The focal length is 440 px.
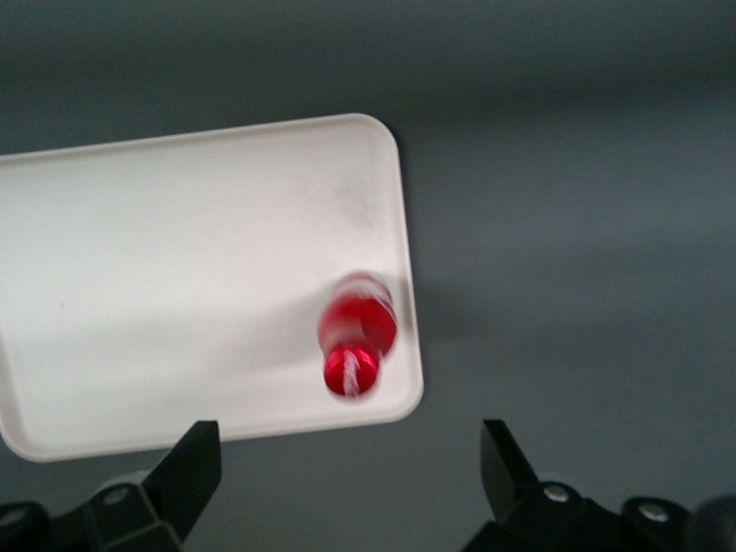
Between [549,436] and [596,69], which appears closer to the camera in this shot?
[596,69]

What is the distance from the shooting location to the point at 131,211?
372mm

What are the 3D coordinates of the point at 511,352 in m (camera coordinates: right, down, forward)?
(0.125, 0.069, 0.402)

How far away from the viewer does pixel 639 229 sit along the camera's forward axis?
38.9 centimetres

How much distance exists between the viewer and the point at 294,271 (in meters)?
0.38

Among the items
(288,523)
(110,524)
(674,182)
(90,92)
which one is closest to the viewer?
(110,524)

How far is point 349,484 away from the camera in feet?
1.36

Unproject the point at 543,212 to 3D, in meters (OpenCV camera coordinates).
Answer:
(0.147, -0.056, 0.384)

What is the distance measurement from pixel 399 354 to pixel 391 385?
0.03 m

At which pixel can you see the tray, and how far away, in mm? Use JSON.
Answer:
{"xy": [174, 265], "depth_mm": 380}

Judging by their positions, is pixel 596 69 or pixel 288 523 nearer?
pixel 596 69

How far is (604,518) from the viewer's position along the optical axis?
0.09 m

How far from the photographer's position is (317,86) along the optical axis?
0.36 m

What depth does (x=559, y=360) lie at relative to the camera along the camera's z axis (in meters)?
0.40

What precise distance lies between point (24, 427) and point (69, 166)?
23.9cm

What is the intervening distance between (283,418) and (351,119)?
0.881 ft

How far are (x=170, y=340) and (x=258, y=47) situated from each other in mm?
260

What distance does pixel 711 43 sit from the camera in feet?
1.21
